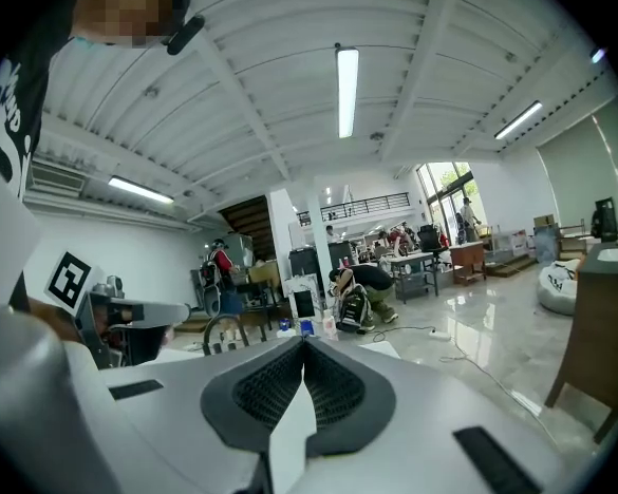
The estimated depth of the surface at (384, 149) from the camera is 2.6 m.
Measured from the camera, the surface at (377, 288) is 1.7 m away.
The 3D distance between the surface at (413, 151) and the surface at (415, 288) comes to 2.8 m.
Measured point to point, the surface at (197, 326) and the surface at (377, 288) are 3.4 m apart.
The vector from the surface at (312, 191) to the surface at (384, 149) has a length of 1.6 m.
